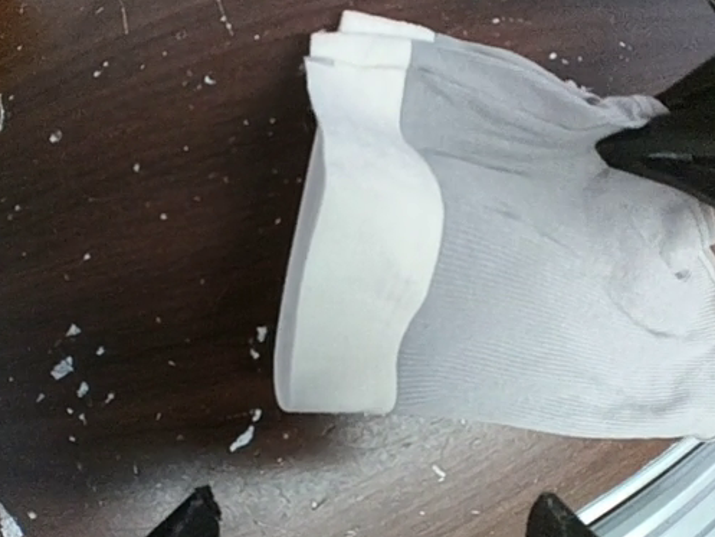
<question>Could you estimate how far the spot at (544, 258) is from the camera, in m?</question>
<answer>About 0.172 m.</answer>
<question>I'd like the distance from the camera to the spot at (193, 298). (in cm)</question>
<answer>Around 15.5 cm.</answer>
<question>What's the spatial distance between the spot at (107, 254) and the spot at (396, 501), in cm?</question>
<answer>roughly 13.6 cm</answer>
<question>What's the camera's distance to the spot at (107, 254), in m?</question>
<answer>About 0.148 m from the camera.</answer>
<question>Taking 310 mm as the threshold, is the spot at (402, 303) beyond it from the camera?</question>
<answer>no</answer>
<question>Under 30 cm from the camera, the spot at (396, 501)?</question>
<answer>yes</answer>
